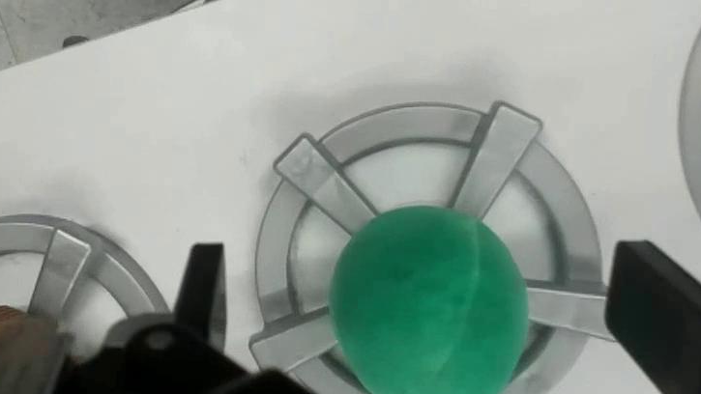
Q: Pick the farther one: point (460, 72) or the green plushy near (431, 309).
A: Comparing the green plushy near (431, 309) and point (460, 72), the more distant object is point (460, 72).
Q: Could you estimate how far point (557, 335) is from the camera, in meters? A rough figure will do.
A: From the lens, point (557, 335) is about 0.29 m away.
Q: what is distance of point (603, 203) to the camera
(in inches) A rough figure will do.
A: Along the camera's viewing axis, point (603, 203) is 11 in out.
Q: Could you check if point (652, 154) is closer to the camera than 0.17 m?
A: No
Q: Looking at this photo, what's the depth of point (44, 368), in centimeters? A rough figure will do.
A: The z-distance from the camera to point (44, 368) is 10 cm.
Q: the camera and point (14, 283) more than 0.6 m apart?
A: No
